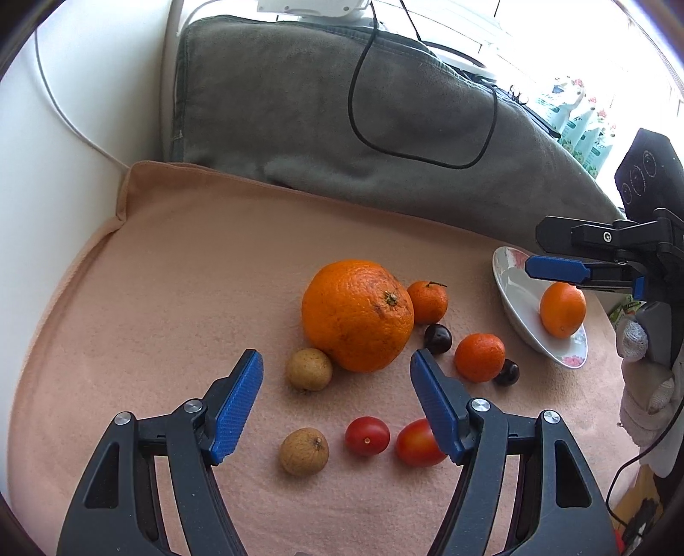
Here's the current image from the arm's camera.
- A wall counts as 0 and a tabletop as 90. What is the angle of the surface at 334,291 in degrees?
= 53
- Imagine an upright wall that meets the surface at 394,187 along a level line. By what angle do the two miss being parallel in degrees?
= 19
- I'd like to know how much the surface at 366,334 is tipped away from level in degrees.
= 50
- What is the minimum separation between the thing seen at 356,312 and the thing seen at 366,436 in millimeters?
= 28
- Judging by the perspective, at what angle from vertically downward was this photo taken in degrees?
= 45
